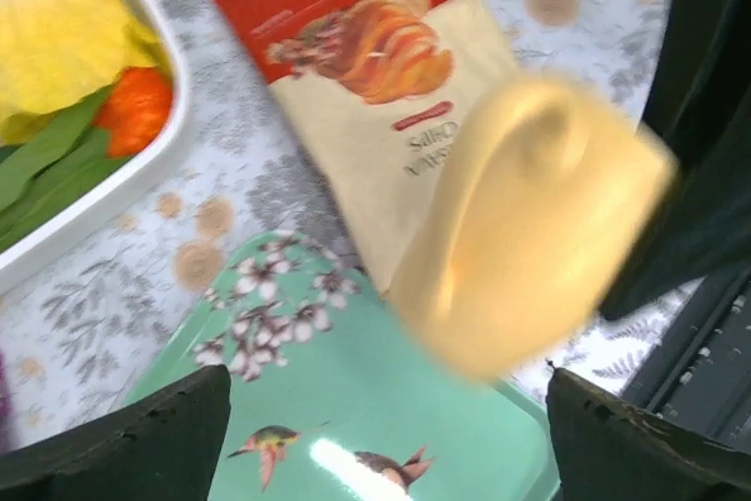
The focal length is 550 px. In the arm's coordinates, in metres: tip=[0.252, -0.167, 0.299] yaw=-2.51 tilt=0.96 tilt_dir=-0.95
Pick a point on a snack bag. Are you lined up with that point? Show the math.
Snack bag: pixel (379, 68)
Where the gripper would land if lowered straight down: (384, 364)
Gap right in the image ≈ -0.004 m
Gap up in the image ≈ 0.226 m
Image right, in the arm's axes = (cos(yaw), sin(yaw)) = (cos(-2.51), sin(-2.51)) = (-0.807, -0.590)
Image up, in the arm's axes = (-sin(yaw), cos(yaw)) = (0.590, -0.807)
Move = gap right × image right + gap up × image up = -0.004 × (-0.807, -0.590) + 0.226 × (0.590, -0.807) = (0.137, -0.180) m
New position = tip + move = (0.252, -0.167) + (0.137, -0.180) = (0.389, -0.347) m
Distance to move = √(0.137² + (-0.180)²) = 0.226 m
Lined up (within 0.02 m)? 0.226 ≥ 0.02, so no
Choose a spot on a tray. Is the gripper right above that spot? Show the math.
Tray: pixel (387, 473)
Where the gripper would land if lowered straight down: (384, 364)
Gap right in the image ≈ 0.003 m
Gap up in the image ≈ -0.085 m
Image right, in the arm's axes = (cos(yaw), sin(yaw)) = (cos(-2.51), sin(-2.51)) = (-0.807, -0.590)
Image up, in the arm's axes = (-sin(yaw), cos(yaw)) = (0.590, -0.807)
Move = gap right × image right + gap up × image up = 0.003 × (-0.807, -0.590) + (-0.085) × (0.590, -0.807) = (-0.053, 0.067) m
New position = tip + move = (0.252, -0.167) + (-0.053, 0.067) = (0.199, -0.100) m
Distance to move = √((-0.053)² + 0.067²) = 0.085 m
Lined up (within 0.02 m)? 0.085 ≥ 0.02, so no
